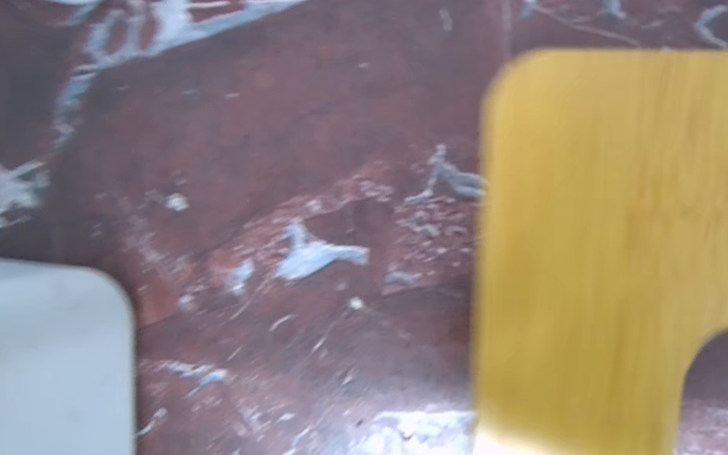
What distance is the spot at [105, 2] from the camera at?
0.156 m

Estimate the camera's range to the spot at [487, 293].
0.125 m

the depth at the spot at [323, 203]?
0.142 m

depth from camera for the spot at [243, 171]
0.148 m

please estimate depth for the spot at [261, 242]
0.148 m

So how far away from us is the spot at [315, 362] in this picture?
0.146 m

